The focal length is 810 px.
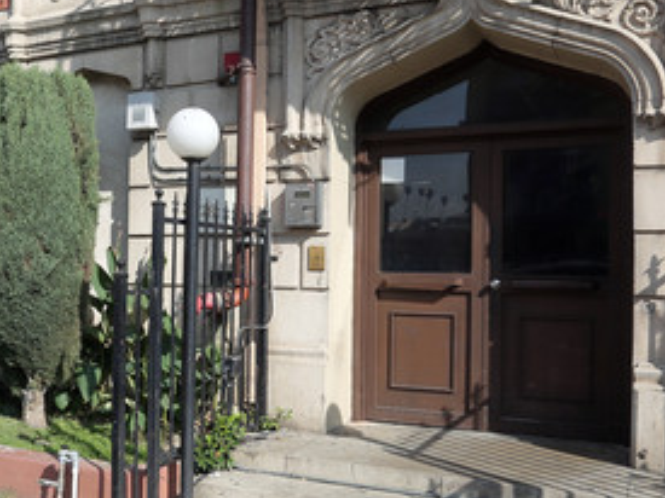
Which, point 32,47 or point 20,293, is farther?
point 32,47

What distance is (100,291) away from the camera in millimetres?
7071

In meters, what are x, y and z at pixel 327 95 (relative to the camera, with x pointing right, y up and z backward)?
(-0.05, 1.28, -6.75)

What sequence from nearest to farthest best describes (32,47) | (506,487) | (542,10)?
(506,487) < (542,10) < (32,47)

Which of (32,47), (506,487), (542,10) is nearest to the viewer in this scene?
(506,487)

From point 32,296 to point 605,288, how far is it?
459 cm

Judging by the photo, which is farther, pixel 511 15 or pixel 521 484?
pixel 511 15

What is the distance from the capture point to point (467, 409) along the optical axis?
663 cm

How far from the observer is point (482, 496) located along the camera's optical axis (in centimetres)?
507

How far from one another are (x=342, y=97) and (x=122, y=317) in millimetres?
2890

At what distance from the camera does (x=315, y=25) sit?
690 cm

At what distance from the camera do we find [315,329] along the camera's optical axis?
21.8ft

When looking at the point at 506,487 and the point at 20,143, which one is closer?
the point at 506,487

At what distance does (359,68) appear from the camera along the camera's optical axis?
665 cm

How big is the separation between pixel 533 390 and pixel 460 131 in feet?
7.16

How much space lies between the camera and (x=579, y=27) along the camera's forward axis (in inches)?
236

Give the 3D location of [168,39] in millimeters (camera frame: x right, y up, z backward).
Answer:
(-1554, 1964, -7545)

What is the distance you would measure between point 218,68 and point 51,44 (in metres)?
2.14

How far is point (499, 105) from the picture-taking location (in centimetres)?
673

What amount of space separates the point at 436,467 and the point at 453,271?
1847 mm

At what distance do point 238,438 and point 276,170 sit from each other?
7.58 ft

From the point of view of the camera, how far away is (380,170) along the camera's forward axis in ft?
23.3

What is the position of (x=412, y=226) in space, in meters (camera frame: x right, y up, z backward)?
(0.67, 0.19, -6.95)
